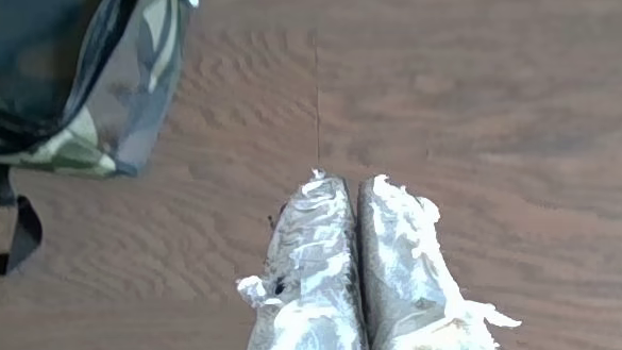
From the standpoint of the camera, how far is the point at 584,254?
61.8 centimetres

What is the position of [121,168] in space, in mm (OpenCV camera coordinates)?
(-173, -5, 627)

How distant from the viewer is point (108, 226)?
2.118 ft

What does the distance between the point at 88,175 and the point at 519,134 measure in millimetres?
395

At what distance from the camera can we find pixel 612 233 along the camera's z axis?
0.621 m

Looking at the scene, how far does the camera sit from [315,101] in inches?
26.06

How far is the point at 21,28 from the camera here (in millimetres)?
509

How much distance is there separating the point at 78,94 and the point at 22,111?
0.138 ft

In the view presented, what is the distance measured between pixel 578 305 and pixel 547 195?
103 millimetres

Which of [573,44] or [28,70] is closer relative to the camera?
[28,70]

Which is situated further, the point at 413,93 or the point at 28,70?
the point at 413,93

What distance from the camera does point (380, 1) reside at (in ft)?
2.231

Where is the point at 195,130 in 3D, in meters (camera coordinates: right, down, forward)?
(-0.112, -0.041, 0.662)

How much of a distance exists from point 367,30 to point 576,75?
0.198m

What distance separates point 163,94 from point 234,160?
8.9 cm

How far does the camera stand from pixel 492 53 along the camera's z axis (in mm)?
663

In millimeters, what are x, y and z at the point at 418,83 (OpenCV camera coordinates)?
(99, -84, 661)

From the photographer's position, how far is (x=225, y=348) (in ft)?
2.024

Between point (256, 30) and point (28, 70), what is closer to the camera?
point (28, 70)

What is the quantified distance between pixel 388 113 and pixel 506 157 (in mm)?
116

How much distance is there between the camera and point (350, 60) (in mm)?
669
